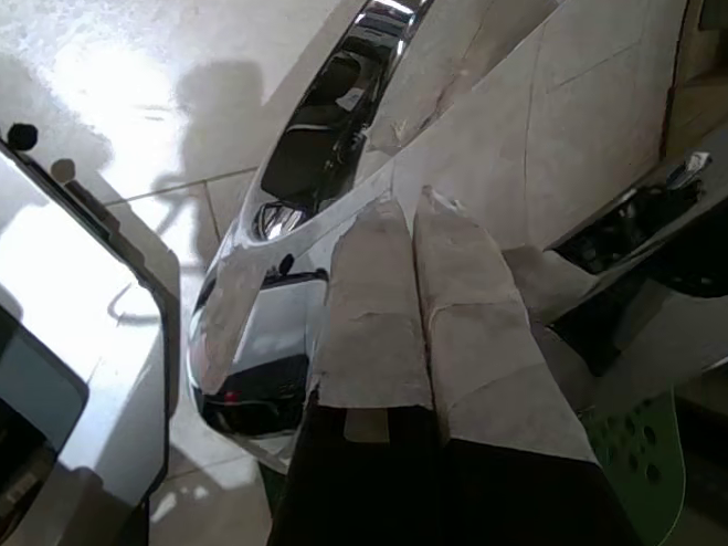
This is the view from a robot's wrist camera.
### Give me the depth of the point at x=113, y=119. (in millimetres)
813 millimetres

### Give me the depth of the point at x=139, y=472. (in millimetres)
622 millimetres

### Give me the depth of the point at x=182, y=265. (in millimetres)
849 millimetres

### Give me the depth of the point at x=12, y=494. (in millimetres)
658 millimetres

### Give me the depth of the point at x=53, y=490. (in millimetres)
597 millimetres

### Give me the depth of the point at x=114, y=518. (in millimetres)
621 millimetres

